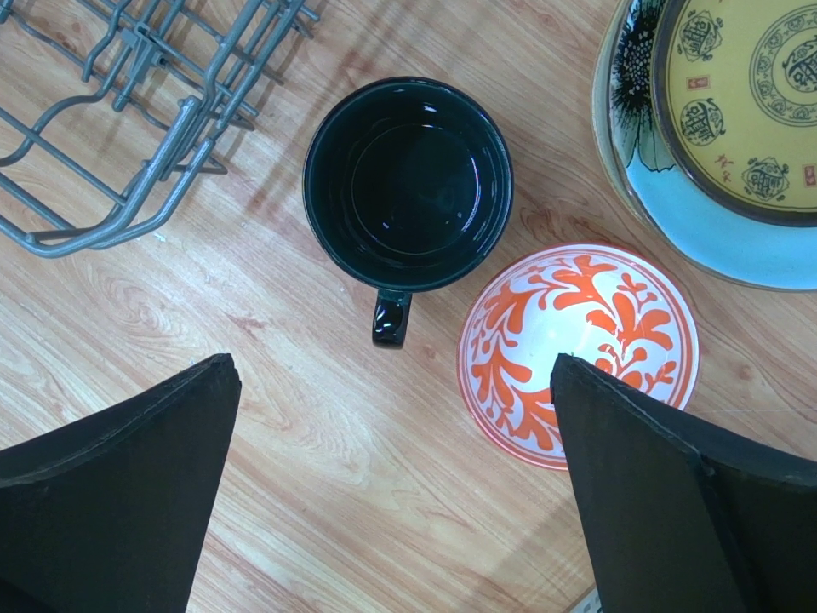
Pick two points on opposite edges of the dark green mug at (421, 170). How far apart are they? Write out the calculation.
True size ~ 8.8 cm
Opposite edges: (334, 261), (481, 108)
Size in the image = sqrt((481 - 334)**2 + (261 - 108)**2) = 212 px
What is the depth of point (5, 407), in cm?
36.3
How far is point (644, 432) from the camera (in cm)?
9.2
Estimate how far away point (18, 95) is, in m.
0.321
